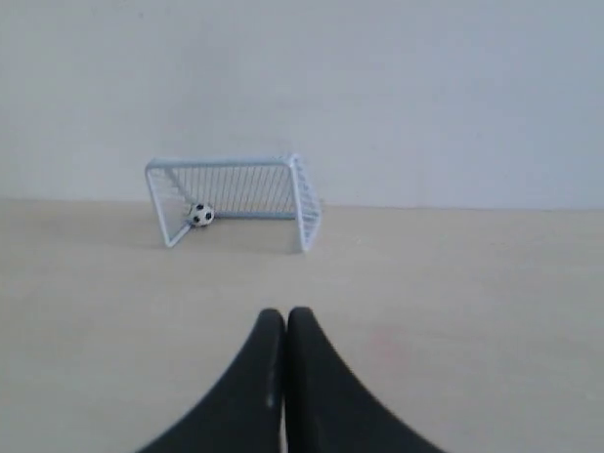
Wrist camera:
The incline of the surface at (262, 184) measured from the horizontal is 89°.
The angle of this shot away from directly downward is 61°.
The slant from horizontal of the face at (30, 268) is 0°.
